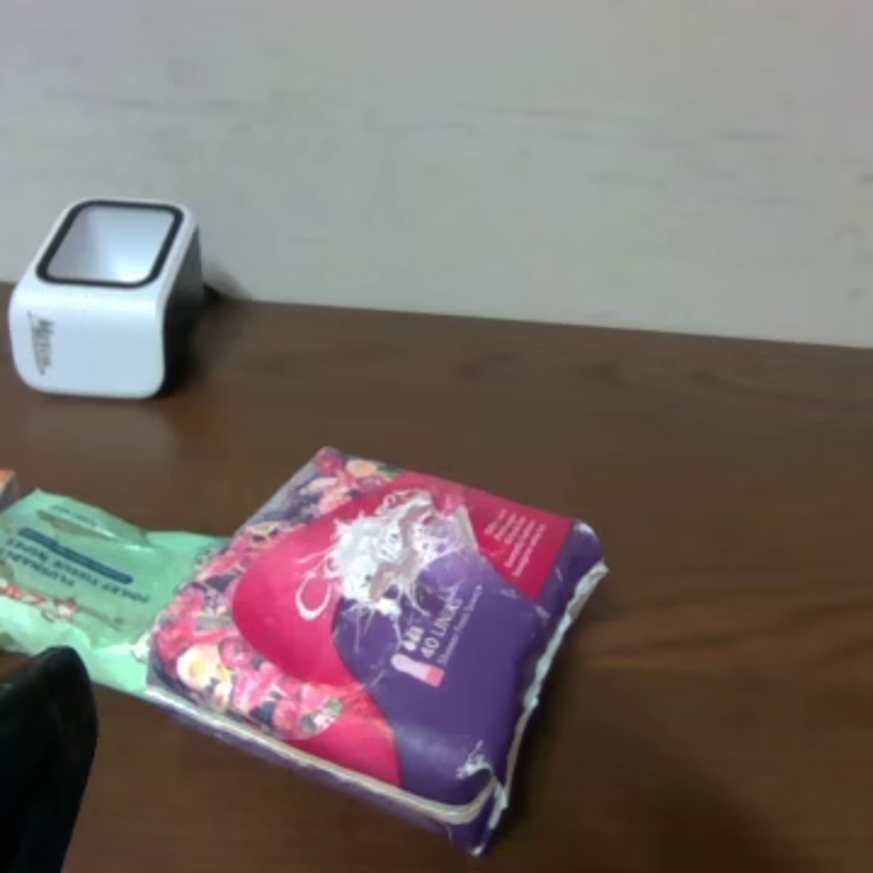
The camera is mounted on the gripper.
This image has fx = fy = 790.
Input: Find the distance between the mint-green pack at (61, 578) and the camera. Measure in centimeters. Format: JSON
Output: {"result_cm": 29.7}
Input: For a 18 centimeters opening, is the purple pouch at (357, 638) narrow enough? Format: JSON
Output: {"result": true}
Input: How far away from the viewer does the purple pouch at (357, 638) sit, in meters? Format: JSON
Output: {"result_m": 0.244}
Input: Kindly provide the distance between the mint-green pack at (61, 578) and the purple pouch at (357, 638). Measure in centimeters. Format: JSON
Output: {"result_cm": 13.2}
